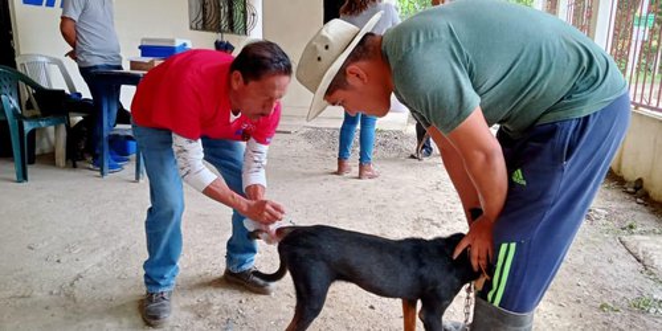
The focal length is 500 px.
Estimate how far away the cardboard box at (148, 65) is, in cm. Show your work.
Endpoints: (129, 61), (163, 61)
Actual size: about 29.0 cm
Apparent size = 163 - 129 = 34 px
Depth = focal length * actual size / apparent size = 500 * 29.0 / 34 = 426.5 cm
